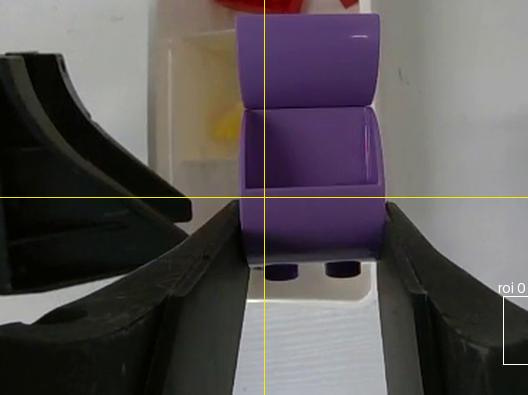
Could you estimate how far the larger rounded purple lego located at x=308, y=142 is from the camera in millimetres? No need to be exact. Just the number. 128
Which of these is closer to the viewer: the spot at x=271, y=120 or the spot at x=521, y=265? spot at x=271, y=120
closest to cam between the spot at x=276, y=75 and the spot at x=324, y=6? spot at x=276, y=75
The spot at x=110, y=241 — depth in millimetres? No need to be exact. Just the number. 262
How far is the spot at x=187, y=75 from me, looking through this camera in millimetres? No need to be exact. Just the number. 388
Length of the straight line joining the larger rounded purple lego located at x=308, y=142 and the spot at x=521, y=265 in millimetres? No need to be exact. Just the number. 295
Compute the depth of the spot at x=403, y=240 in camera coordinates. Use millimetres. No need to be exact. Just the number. 112
